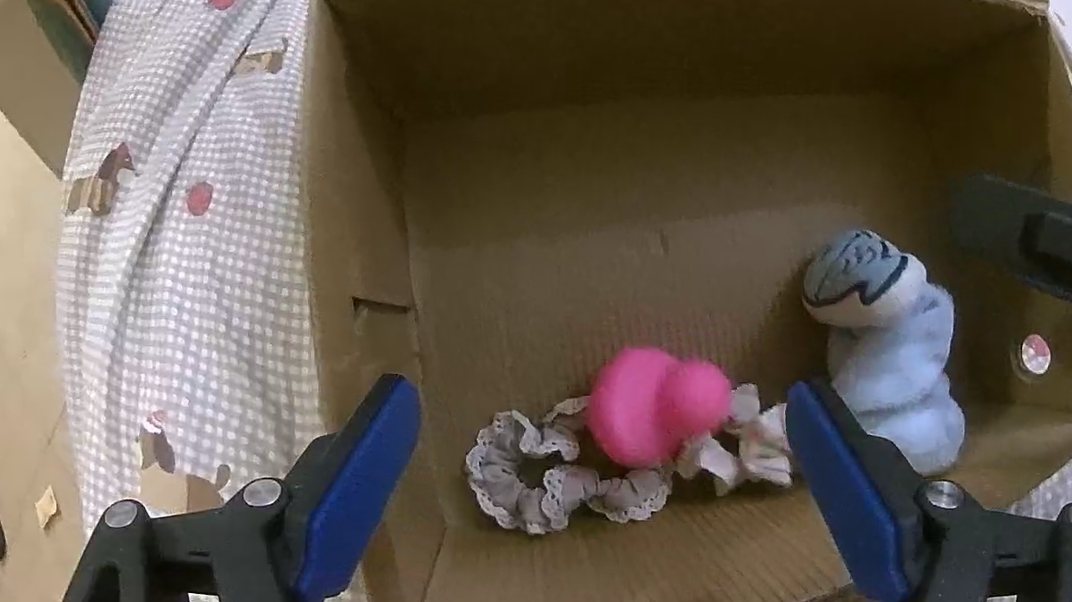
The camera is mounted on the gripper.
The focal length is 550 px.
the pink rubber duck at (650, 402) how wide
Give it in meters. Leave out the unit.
0.051
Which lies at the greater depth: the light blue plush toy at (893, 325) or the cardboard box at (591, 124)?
cardboard box
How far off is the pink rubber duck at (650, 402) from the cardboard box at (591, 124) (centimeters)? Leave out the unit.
12.4
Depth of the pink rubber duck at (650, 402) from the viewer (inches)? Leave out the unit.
7.9
